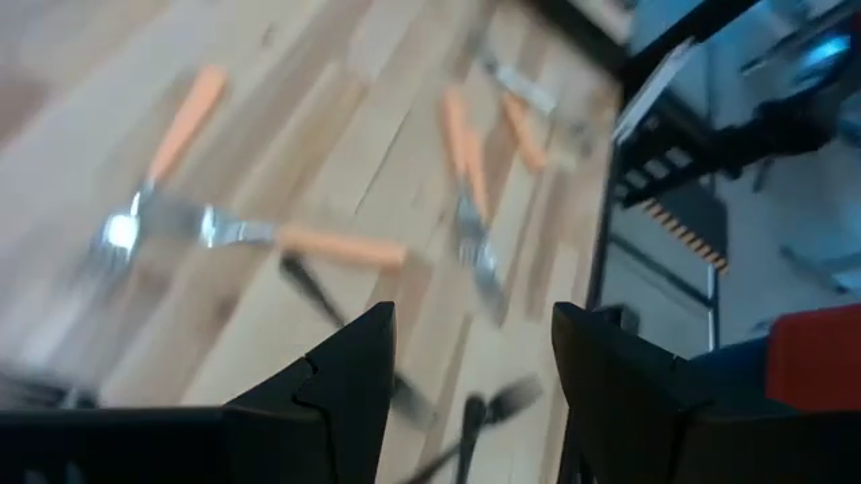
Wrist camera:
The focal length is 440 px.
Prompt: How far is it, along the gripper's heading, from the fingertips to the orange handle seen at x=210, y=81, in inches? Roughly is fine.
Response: 11 in forward.

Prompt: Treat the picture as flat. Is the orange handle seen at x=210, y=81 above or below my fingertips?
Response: In the picture, the orange handle seen at x=210, y=81 is above the fingertips.

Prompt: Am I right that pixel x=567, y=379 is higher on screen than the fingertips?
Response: No.

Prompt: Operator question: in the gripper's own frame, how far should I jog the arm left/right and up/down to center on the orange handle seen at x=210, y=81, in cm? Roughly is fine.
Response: Move the gripper 19 cm to the left and 6 cm up.

